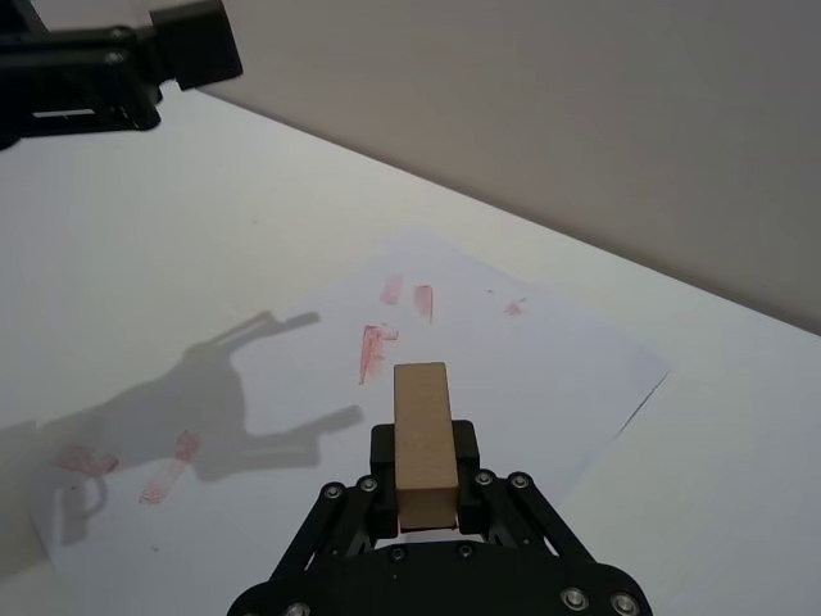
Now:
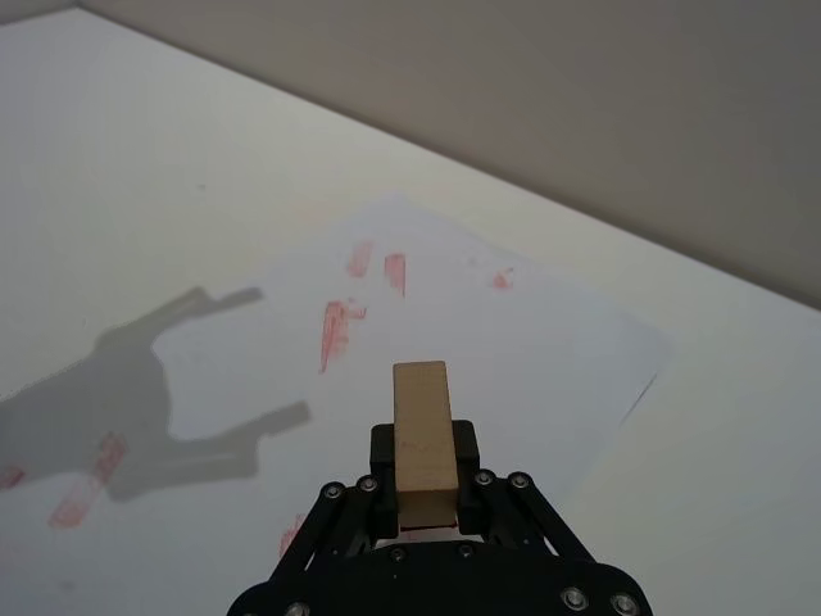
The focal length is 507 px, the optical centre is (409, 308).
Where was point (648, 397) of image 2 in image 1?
[642, 407]
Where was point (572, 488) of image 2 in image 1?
[574, 482]
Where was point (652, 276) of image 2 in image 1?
[649, 304]
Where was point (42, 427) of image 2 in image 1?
[133, 425]
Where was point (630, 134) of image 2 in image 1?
[627, 181]
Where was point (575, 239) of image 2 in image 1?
[581, 272]
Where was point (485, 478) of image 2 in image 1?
on the gripper
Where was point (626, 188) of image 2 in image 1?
[626, 227]
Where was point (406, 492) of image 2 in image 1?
moved
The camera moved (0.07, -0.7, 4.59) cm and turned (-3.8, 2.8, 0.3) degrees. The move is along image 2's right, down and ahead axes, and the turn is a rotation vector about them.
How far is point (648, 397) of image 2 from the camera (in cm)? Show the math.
Match in image 1: (642, 407)
Lens distortion: small
Corrected for the turn = (642, 407) rotated by (3.8, -2.8, -0.3) degrees = (611, 370)
Disparity in x = 611 - 648 = -37 px
Pixels from centre = 611 - 409 = 202 px
Depth = (focal length × move right - pixels from centre × move ahead) / disparity = (507 × 0.07 - 202 × 4.59) / (-37) = (35.49 - 927.18) / (-37) = -891.69 / (-37) = 24.1 cm
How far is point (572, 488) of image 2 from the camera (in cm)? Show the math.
Match in image 1: (574, 482)
Lens distortion: small
Corrected for the turn = (574, 482) rotated by (3.8, -2.8, -0.3) degrees = (545, 442)
Disparity in y = 442 - 488 = -46 px
Pixels from centre = 442 - 308 = 134 px
Depth = (focal length × move down - pixels from centre × move ahead) / disparity = (507 × (-0.7) - 134 × 4.59) / (-46) = (-354.9 - 615.06) / (-46) = -969.96 / (-46) = 21.1 cm
